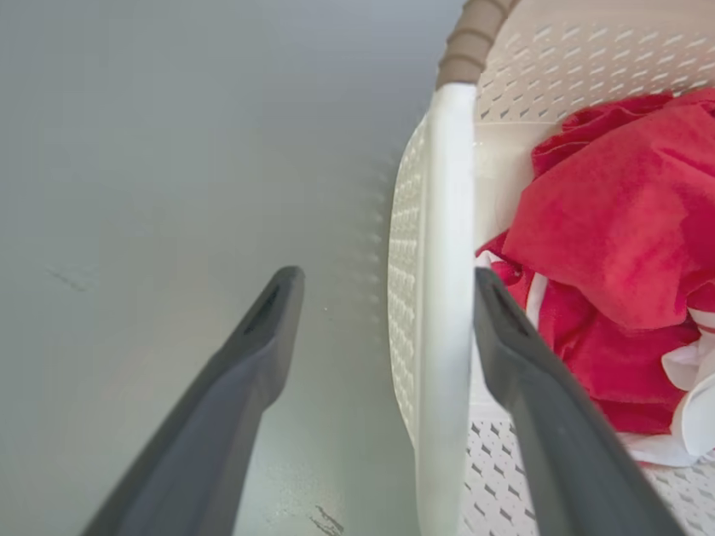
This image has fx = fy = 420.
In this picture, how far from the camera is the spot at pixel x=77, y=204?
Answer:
about 21.7 centimetres
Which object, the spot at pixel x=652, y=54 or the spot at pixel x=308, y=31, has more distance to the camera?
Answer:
the spot at pixel x=308, y=31
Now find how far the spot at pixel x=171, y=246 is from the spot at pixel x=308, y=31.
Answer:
about 14.0 centimetres
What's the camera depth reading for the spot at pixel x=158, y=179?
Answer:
about 22.3 centimetres
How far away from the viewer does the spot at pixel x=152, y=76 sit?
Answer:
about 21.6 centimetres
